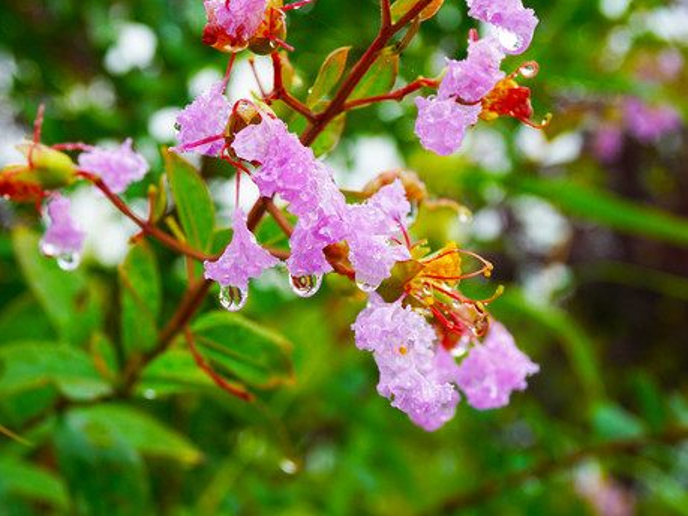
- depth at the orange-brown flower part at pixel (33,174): 6 inches
